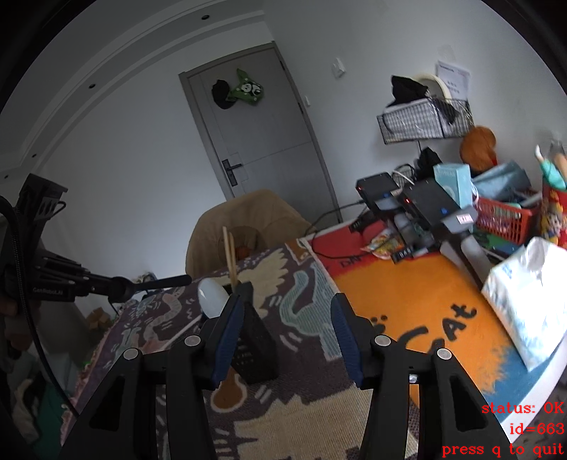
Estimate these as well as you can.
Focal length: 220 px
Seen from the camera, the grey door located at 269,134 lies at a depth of 1.606 m.
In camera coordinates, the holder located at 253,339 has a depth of 0.227 m.
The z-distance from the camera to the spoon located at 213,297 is 0.200 m.
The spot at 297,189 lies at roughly 1.805 m from the camera.
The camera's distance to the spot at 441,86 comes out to 0.337 m.
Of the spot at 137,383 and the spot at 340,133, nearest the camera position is the spot at 137,383.
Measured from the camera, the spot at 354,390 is 0.193 m away.
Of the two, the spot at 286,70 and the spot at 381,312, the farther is the spot at 286,70.
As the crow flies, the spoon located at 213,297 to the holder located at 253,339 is 0.071 m.
